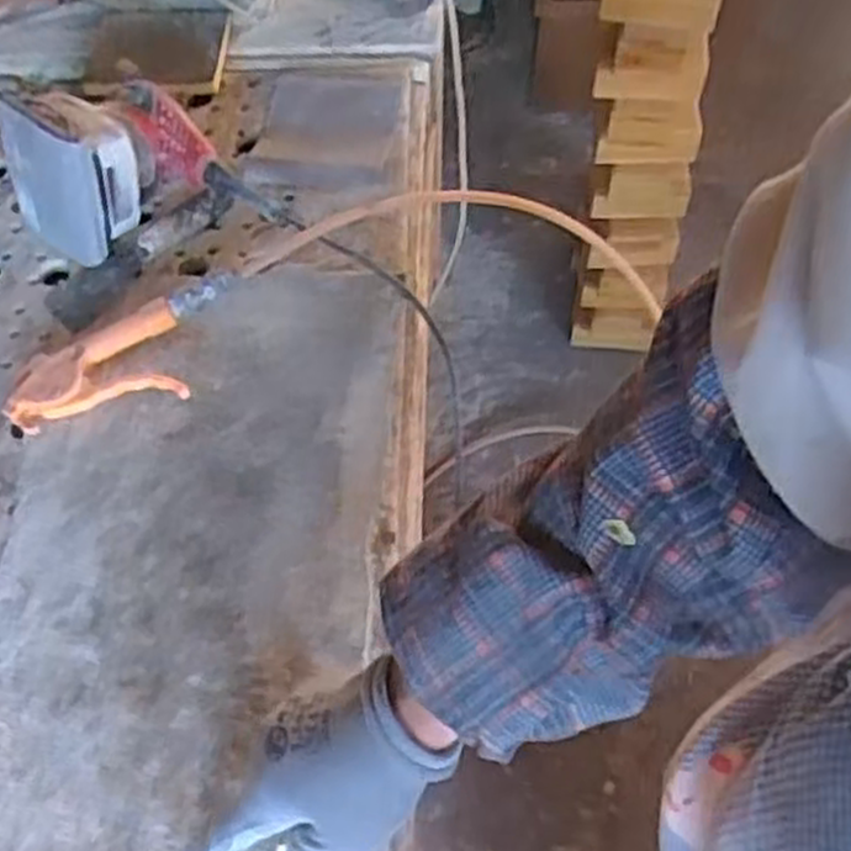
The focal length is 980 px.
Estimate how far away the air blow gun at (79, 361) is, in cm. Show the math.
Edge pixels: (13, 391), (235, 278)
Actual size ~ 17.9 cm
Apparent size = sqrt((235 - 13)**2 + (391 - 278)**2) = 249 px
Depth = focal length * actual size / apparent size = 980 * 17.9 / 249 = 70.4 cm
